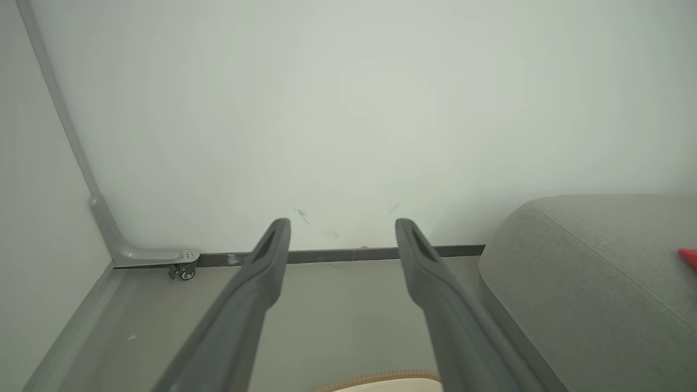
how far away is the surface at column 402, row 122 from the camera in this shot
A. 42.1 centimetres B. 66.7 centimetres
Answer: B
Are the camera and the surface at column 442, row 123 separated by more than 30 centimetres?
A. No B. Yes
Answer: B
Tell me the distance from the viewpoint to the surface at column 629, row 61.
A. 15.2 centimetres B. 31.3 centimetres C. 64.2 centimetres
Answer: C
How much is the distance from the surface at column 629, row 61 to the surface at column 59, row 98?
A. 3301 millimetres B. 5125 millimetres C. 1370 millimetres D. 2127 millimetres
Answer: C
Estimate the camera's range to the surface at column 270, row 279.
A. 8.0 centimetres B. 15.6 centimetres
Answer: A
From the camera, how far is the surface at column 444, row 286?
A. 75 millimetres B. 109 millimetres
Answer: A
